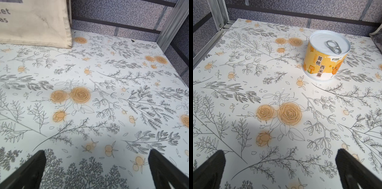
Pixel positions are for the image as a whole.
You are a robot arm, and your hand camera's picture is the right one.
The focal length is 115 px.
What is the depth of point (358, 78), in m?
0.246
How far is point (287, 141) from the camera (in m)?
0.165
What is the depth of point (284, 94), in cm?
21.3
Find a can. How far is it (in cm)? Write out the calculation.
Position in the image: (325, 56)
Edges: (306, 49), (343, 61)
Apparent size = sqrt((343 - 306)^2 + (61 - 49)^2) = 39 px
Real size: about 6.8 cm
Depth = focal length * real size / apparent size = 115 * 6.8 / 39 = 20.1 cm
